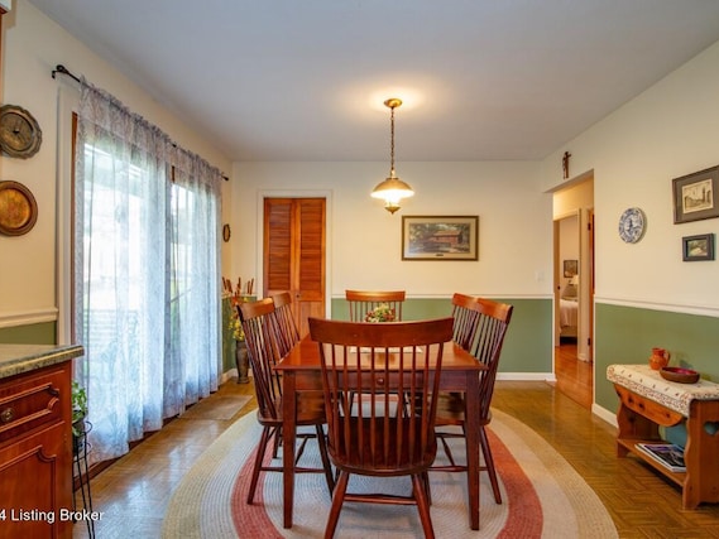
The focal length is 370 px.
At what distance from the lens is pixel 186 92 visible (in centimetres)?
279

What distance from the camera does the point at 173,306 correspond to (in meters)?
3.11

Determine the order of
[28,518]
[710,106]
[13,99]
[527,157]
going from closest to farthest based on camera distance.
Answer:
[28,518], [13,99], [710,106], [527,157]

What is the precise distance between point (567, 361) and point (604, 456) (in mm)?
2994

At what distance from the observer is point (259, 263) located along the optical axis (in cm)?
451

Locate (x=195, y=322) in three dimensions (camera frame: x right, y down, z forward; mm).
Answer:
(-1506, 486, 3443)

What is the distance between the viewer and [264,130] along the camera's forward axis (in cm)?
351

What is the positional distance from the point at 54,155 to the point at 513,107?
309 cm

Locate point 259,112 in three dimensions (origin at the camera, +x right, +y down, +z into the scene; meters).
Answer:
(-0.83, -1.31, 3.12)

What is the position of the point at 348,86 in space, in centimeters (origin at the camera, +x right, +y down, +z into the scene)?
(-8, -129, 264)

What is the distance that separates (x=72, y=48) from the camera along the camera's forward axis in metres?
2.12

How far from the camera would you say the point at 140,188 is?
8.60 ft

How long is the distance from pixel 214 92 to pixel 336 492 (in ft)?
8.98

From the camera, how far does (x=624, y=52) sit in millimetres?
2209

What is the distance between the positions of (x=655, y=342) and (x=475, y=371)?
180cm

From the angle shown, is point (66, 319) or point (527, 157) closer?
point (66, 319)

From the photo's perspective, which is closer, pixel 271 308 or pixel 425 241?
pixel 271 308

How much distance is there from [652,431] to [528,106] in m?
2.50

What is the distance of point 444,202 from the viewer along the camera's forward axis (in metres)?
4.46

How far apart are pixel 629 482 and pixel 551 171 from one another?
10.2 feet

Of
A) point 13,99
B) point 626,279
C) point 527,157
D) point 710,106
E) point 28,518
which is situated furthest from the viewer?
point 527,157

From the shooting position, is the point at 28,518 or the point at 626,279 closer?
the point at 28,518

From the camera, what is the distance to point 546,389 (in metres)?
4.00
